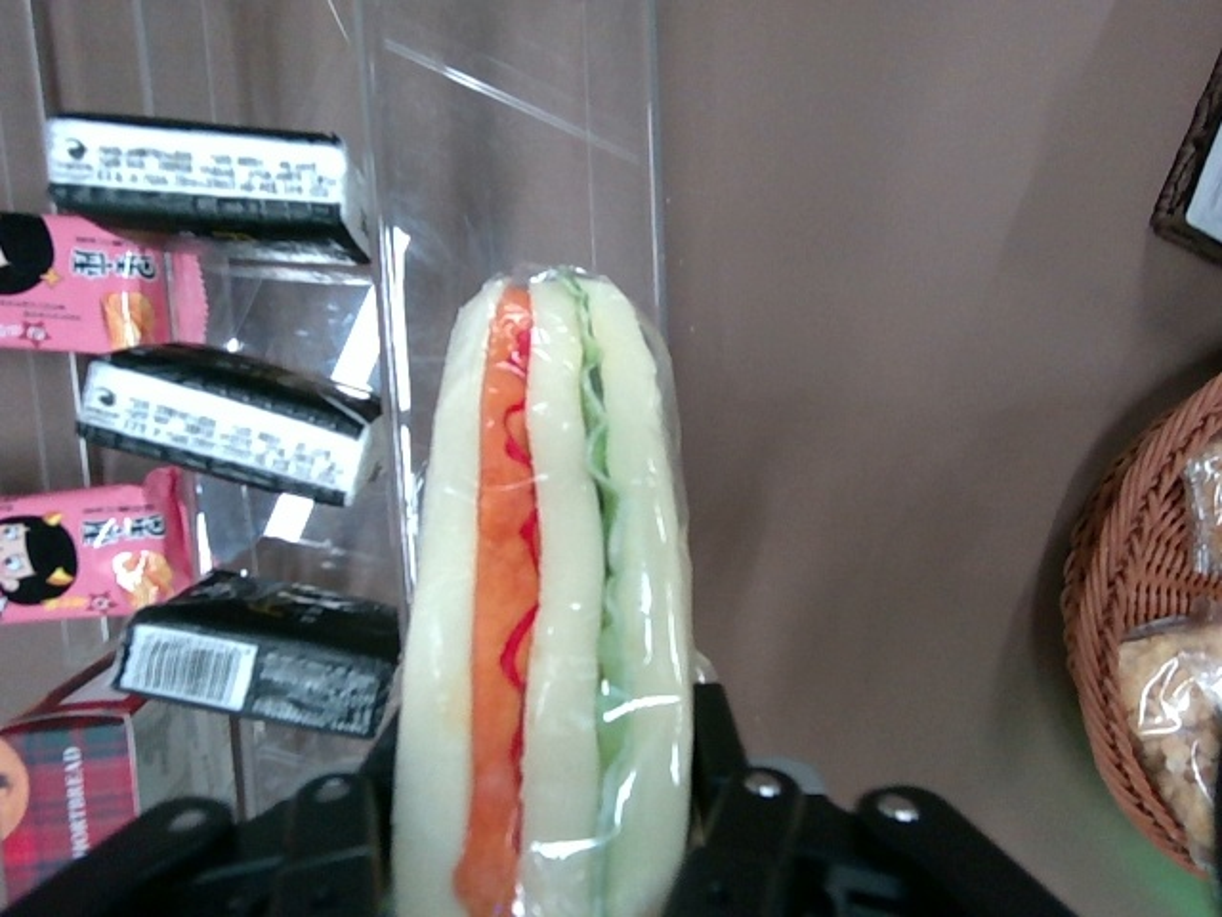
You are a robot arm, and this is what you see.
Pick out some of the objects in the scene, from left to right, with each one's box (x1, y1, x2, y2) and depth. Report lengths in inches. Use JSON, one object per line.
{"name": "pink snack package", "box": [0, 212, 206, 353], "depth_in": 10.4}
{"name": "pink snack package", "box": [0, 468, 195, 625], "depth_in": 10.7}
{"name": "red plaid package", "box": [0, 659, 233, 902], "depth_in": 9.3}
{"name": "clear plastic container", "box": [0, 0, 663, 812], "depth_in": 13.1}
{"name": "black snack package", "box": [44, 113, 369, 264], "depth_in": 7.8}
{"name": "black snack package", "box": [76, 344, 382, 506], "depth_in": 7.9}
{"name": "black snack package", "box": [115, 571, 399, 737], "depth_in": 8.3}
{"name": "brown wicker basket", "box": [1062, 376, 1222, 873], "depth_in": 13.4}
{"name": "wrapped bread", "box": [1119, 619, 1222, 869], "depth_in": 13.8}

